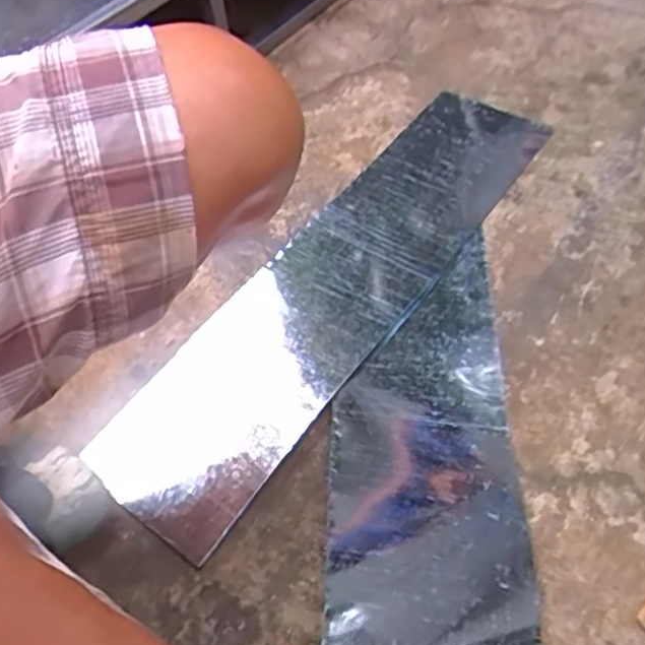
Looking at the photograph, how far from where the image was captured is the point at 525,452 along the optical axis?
1.651 ft

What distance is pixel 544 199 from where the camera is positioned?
0.664 metres

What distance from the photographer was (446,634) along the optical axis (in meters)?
0.390

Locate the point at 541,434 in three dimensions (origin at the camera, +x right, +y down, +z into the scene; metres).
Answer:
(0.172, 0.088, 0.511)

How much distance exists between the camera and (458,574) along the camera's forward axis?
1.366 ft

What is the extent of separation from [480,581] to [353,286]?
0.285m

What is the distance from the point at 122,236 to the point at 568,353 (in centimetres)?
40.6

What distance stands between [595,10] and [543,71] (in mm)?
134

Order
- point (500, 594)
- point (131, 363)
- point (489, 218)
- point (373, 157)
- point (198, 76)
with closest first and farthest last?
point (198, 76)
point (500, 594)
point (131, 363)
point (489, 218)
point (373, 157)

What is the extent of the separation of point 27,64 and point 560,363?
17.67 inches

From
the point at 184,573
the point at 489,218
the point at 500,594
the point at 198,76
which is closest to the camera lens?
the point at 198,76

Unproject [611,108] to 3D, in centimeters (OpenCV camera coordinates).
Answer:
(32.4, -24.0, 73.0)

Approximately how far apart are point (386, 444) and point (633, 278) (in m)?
0.285

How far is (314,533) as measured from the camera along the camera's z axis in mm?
475

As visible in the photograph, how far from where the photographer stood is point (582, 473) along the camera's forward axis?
48.9cm

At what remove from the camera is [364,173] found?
0.714m

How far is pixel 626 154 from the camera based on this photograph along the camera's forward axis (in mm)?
689

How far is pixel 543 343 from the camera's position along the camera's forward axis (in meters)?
0.560

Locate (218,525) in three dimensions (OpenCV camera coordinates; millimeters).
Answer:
(-76, 150, 477)

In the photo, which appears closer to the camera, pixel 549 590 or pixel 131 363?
pixel 549 590

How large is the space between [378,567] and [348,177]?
43.7cm

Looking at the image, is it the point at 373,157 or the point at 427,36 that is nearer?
the point at 373,157
